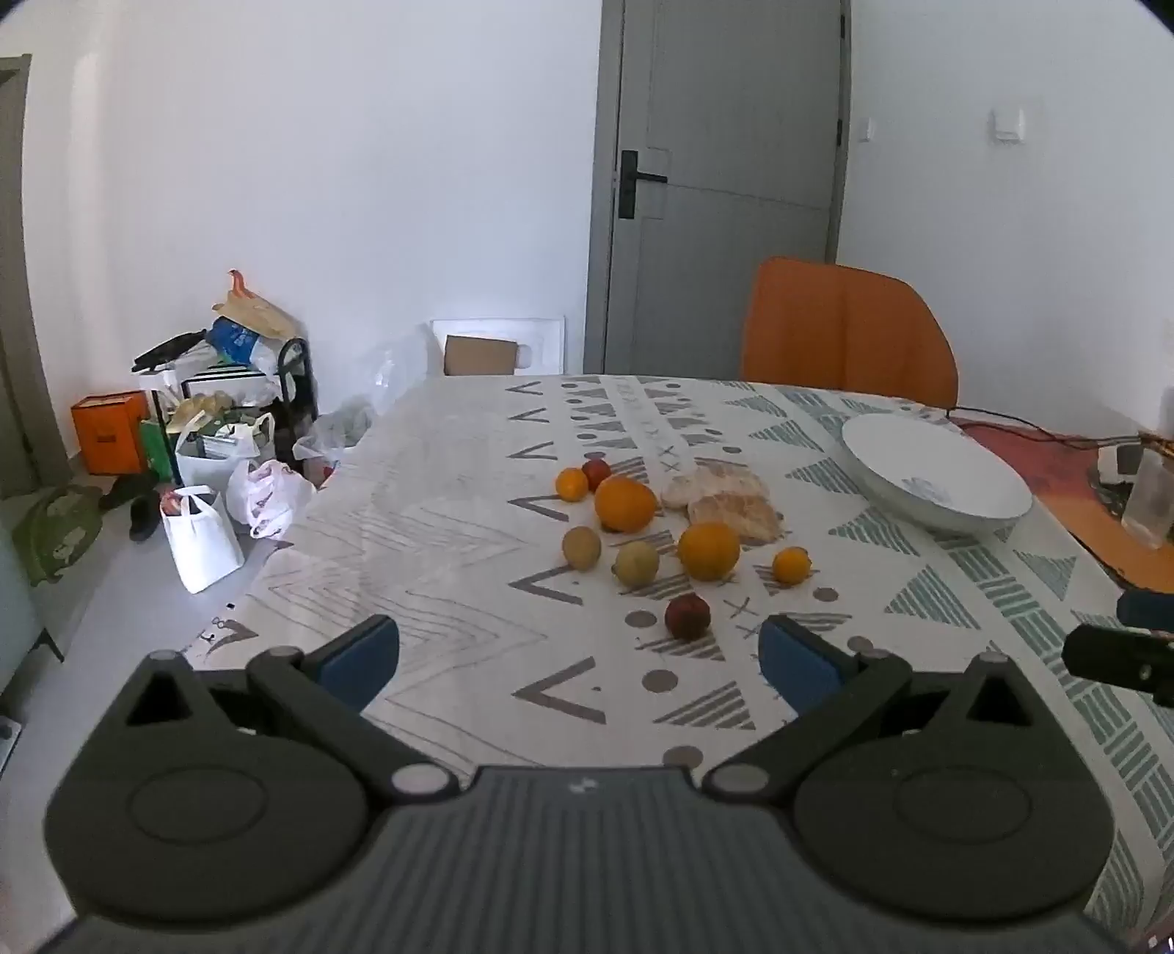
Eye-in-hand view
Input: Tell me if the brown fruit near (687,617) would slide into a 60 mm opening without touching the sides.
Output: Yes
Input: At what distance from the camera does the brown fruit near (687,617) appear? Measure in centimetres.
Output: 29.1 cm
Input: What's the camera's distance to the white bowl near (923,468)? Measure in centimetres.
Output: 47.9 cm
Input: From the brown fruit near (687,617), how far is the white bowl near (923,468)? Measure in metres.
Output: 0.358 m
